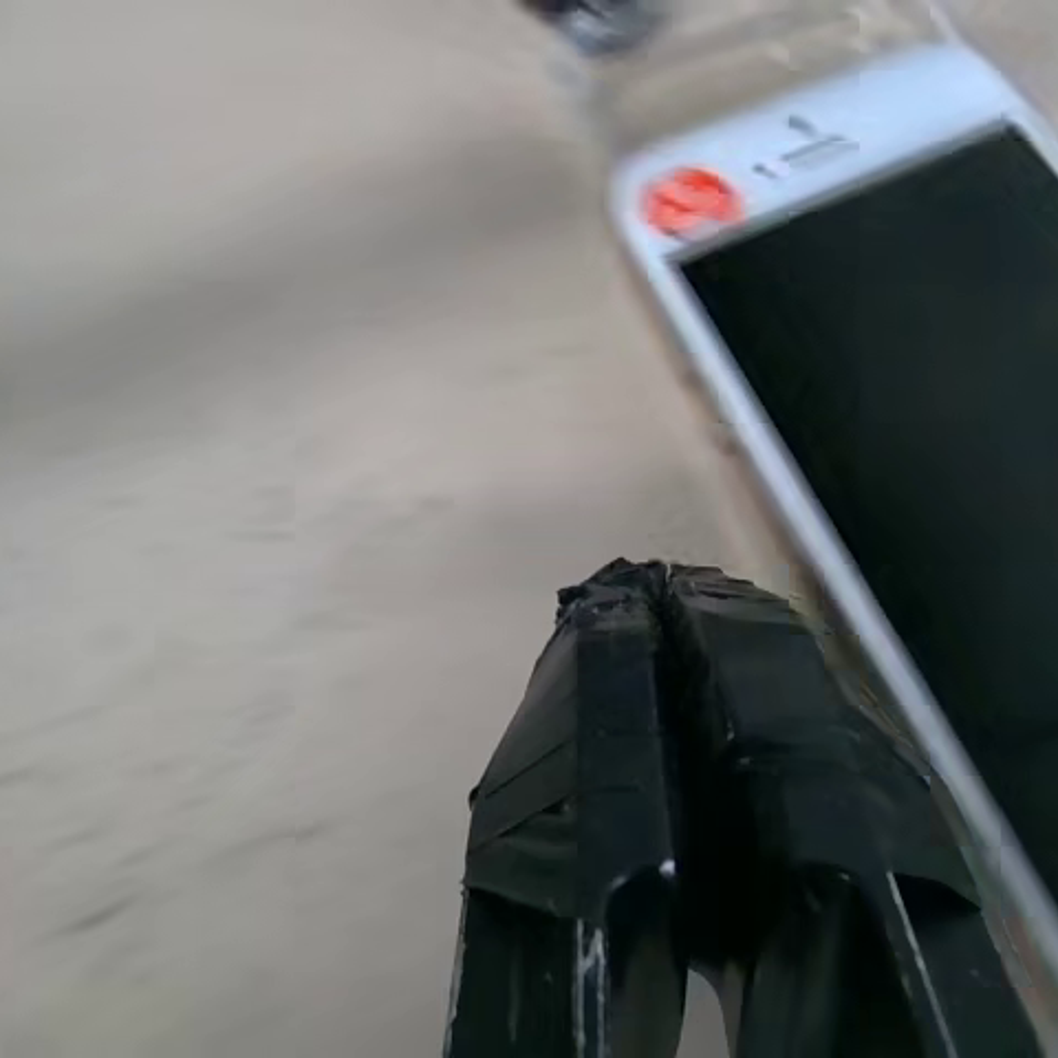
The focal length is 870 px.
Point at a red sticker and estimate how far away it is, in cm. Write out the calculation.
Location: (688, 199)
Opposite edges: (643, 212), (733, 188)
Size in the image = √((733 - 643)² + (212 - 188)²) = 93 px
Actual size ≈ 1.3 cm
Depth = focal length · actual size / size in the image = 870 · 1.3 / 93 = 12.2 cm
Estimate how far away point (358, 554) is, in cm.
11.3
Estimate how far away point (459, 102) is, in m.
0.137
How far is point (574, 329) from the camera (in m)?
0.123
